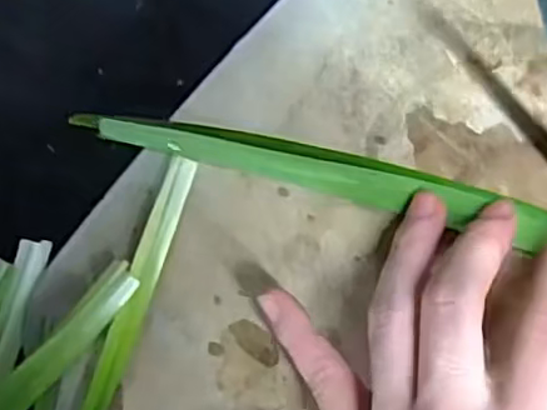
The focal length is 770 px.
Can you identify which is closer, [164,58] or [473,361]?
[473,361]

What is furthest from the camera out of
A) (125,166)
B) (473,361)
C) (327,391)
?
(125,166)

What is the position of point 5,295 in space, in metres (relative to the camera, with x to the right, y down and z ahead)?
(-0.102, 0.036, 0.319)

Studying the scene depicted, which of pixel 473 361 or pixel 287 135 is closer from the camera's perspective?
pixel 473 361

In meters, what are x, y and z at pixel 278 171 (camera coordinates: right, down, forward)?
(0.003, -0.012, 0.289)

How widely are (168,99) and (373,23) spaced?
0.08 metres

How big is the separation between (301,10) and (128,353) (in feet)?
0.47

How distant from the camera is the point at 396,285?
23.9 centimetres

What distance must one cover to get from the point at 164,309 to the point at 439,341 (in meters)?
0.12

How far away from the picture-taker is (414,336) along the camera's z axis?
23.1cm

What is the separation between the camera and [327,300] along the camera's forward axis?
279 mm

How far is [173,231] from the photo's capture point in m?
0.30

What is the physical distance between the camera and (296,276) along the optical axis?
0.928ft

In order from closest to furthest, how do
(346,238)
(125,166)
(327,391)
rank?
(327,391)
(346,238)
(125,166)

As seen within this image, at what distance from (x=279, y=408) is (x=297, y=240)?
62 mm

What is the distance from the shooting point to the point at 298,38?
28.7 centimetres

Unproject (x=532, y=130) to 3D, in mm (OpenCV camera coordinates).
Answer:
(90, -26, 258)

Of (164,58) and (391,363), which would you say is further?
(164,58)

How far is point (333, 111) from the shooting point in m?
0.28

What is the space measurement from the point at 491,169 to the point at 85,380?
17.2 centimetres

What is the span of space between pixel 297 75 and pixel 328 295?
81 mm

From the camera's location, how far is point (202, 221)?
29.6 cm

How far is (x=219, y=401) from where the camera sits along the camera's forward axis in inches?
11.54
